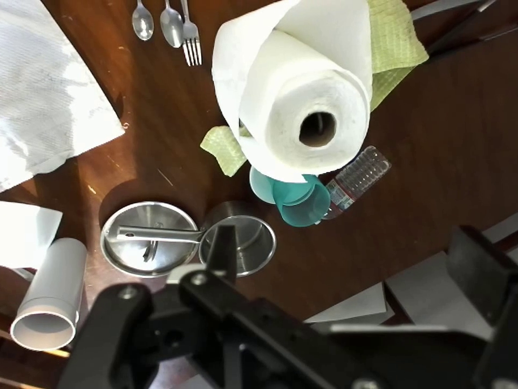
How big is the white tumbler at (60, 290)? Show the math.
Actual size ≈ 20.0 cm
Opposite edges: (34, 350), (82, 243)
Size in the image = √((82 − 34)² + (350 − 243)²) = 117 px
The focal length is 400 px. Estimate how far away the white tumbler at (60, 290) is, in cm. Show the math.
Depth = focal length × actual size ÷ size in the image = 400 × 20.0 ÷ 117 = 68.4 cm
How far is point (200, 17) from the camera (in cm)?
60.8
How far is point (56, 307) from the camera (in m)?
0.615
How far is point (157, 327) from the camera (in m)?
0.110
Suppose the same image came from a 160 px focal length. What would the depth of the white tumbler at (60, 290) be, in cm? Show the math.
Depth = focal length × actual size ÷ size in the image = 160 × 20.0 ÷ 117 = 27.4 cm
